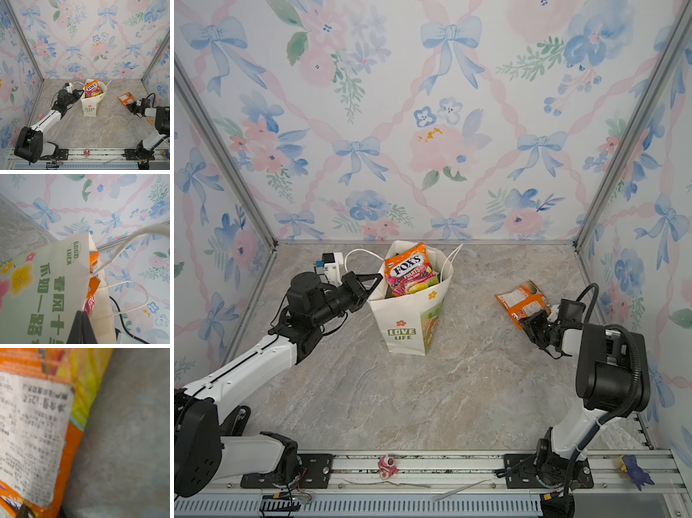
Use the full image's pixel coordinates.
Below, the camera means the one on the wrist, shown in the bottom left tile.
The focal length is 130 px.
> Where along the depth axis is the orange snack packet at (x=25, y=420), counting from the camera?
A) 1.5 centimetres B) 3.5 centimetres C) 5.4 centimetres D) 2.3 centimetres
C
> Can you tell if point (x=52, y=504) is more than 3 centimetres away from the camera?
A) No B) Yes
B
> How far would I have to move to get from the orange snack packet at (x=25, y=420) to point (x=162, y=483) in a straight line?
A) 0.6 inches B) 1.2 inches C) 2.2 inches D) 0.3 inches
C
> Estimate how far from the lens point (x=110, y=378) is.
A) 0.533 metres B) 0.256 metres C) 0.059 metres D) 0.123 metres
C
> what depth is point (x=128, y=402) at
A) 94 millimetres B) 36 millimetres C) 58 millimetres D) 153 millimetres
C
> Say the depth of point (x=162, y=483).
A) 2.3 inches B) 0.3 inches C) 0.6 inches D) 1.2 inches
A
